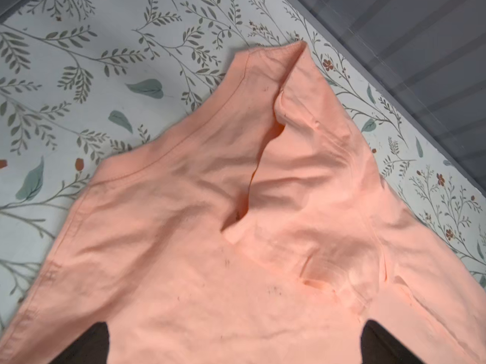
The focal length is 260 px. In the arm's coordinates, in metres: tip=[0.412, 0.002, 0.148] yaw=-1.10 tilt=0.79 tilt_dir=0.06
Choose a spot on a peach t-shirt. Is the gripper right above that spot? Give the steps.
Peach t-shirt: at (239, 239)
Where the gripper would land: (171, 295)
Error right in the picture ≈ 0.061 m
Error up in the picture ≈ 0.045 m
Picture right, in the arm's axes = (cos(yaw), sin(yaw)) = (cos(-1.10), sin(-1.10)) = (0.454, -0.891)
Picture up, in the arm's axes = (-sin(yaw), cos(yaw)) = (0.891, 0.454)
Move = error right × picture right + error up × picture up = 0.061 × (0.454, -0.891) + 0.045 × (0.891, 0.454) = (0.068, -0.034) m
Goal = tip + move = (0.412, 0.002) + (0.068, -0.034) = (0.480, -0.032) m
Distance to move = √(0.068² + (-0.034)²) = 0.076 m
Lined up (within 0.02 m)? 0.076 ≥ 0.02, so no
